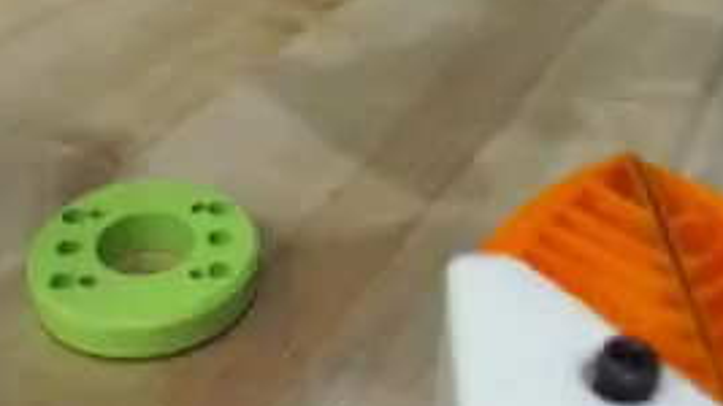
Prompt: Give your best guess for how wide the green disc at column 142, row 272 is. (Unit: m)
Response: ~0.085m

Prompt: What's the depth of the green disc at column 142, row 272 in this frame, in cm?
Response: ~39.6cm

